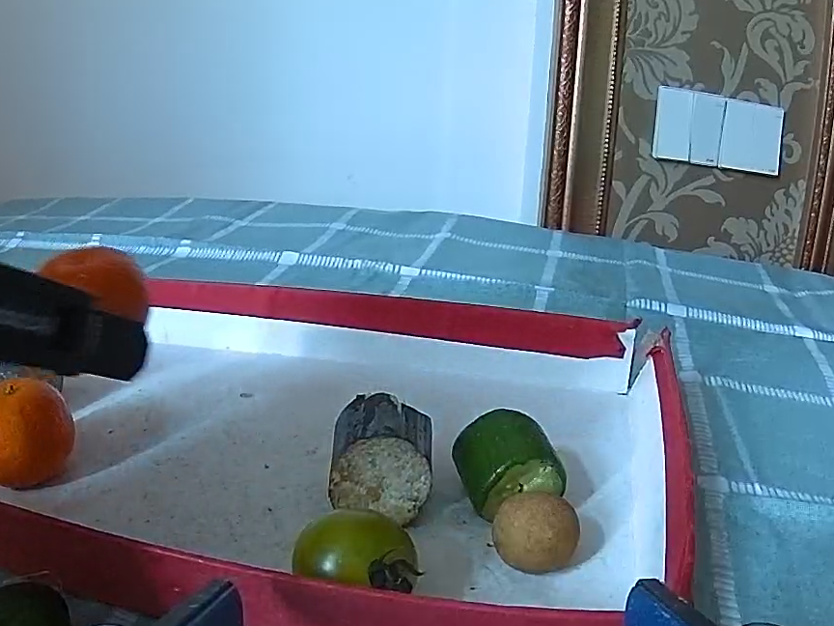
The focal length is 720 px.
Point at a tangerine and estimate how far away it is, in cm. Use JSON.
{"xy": [20, 435], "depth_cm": 22.6}
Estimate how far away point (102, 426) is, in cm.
28.2
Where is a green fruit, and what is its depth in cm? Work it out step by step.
Pixel: (353, 544)
Edges: (297, 538), (416, 555)
Apparent size = √((416 - 297)² + (555 - 538)²) = 120 px
Real size ≈ 3.3 cm
Distance = focal length · real size / apparent size = 720 · 3.3 / 120 = 19.8 cm
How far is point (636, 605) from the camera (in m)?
0.126
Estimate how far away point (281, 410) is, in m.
0.302
